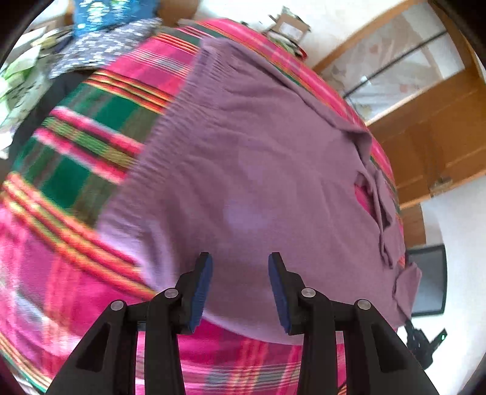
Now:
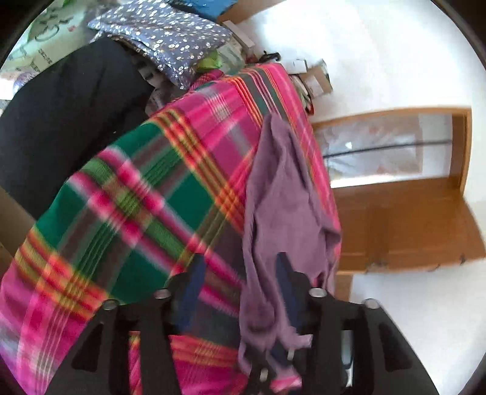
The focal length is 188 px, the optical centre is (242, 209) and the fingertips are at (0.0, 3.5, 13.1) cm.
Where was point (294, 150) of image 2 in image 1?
[245, 55]
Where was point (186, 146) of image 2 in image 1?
[110, 83]
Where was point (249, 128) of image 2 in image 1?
[180, 56]
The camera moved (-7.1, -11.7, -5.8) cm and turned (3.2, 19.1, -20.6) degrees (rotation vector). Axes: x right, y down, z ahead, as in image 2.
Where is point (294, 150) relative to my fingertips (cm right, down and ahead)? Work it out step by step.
In image 1: (245, 55)
Lens distortion: too large to triangulate
Estimated depth ~ 28.2 cm
Right of the camera ~ 8.4 cm
Down from the camera ~ -9.4 cm
Offset = (right, down, depth) - fingertips = (8.4, -9.4, 28.2) - (0.0, 3.5, 13.1) = (8.4, -12.9, 15.1) cm
Is that point where the fingertips would close? no
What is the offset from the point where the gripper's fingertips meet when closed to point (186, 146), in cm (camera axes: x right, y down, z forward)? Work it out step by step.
In image 1: (110, 83)
Lens distortion: too large to triangulate
Estimated depth ~ 14.5 cm
Right of the camera ~ -4.6 cm
Down from the camera ~ -5.2 cm
Offset = (right, down, depth) - fingertips = (-4.6, -5.2, 14.5) - (0.0, 3.5, 13.1) = (-4.6, -8.7, 1.4) cm
Is that point where the fingertips would close? no
